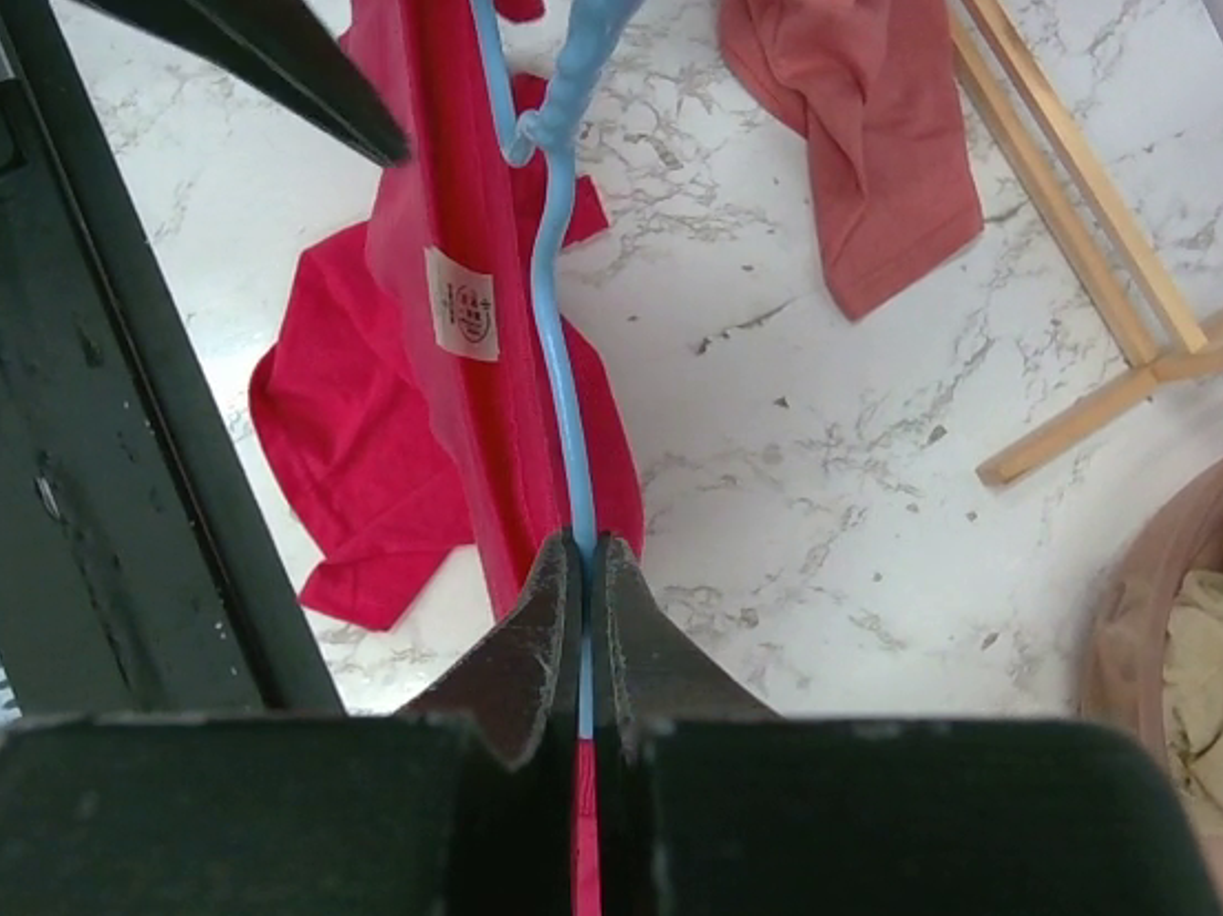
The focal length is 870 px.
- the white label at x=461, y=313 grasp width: 0.6 in
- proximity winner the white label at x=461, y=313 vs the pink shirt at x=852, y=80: the white label
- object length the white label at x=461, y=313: 0.9 in
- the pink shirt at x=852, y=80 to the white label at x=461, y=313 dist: 15.8 in
